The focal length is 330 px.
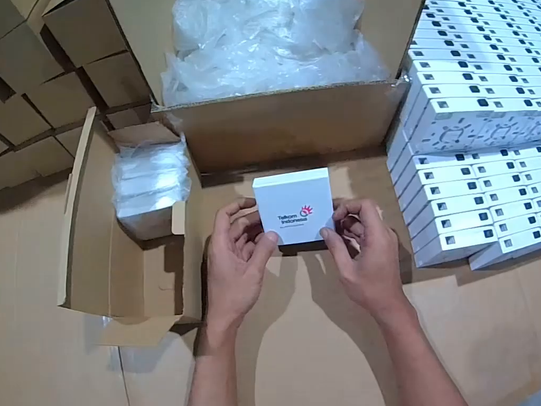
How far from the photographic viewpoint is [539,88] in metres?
0.323

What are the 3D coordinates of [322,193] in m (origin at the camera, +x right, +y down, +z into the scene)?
(0.058, -0.011, 0.356)

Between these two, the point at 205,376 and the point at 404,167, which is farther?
the point at 404,167

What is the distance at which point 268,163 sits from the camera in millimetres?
473

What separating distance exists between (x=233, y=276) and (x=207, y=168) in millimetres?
175

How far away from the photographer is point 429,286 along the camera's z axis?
1.284ft

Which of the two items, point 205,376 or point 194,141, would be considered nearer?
point 205,376

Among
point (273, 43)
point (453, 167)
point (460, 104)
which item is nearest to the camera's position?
point (460, 104)

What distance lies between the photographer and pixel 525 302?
14.12 inches

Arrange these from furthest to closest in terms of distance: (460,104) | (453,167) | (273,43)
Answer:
1. (273,43)
2. (453,167)
3. (460,104)

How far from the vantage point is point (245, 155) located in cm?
44.6

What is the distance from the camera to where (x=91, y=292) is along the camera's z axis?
300 mm

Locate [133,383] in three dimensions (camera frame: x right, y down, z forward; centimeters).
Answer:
(-18.7, 23.5, 35.4)

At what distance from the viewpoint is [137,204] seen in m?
0.353

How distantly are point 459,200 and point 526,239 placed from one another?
0.117 m

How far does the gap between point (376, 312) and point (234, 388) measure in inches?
7.19

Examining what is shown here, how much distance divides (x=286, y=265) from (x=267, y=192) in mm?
107

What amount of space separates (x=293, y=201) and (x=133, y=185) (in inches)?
7.47

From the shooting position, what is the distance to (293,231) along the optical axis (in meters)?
0.381

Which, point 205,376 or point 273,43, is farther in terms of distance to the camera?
point 273,43

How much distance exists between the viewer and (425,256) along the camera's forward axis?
37.7cm

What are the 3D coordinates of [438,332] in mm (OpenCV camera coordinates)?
(222, 173, 366)

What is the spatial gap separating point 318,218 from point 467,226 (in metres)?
0.183
